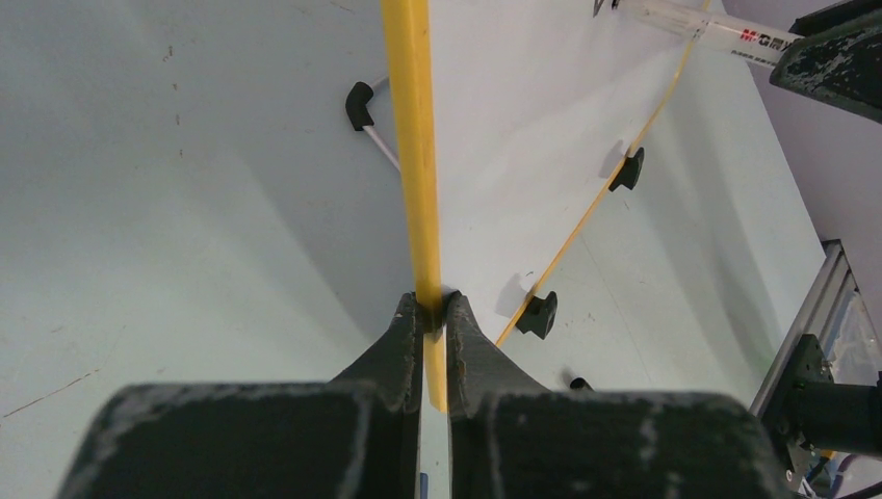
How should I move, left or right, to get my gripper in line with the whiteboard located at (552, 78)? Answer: Hmm, right.
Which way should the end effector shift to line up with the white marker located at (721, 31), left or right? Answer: Right, as far as I can tell.
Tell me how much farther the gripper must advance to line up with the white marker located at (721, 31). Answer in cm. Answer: Roughly 6.0 centimeters ahead of the tips.
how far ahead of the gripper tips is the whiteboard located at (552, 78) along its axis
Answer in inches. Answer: 1.8 inches ahead.
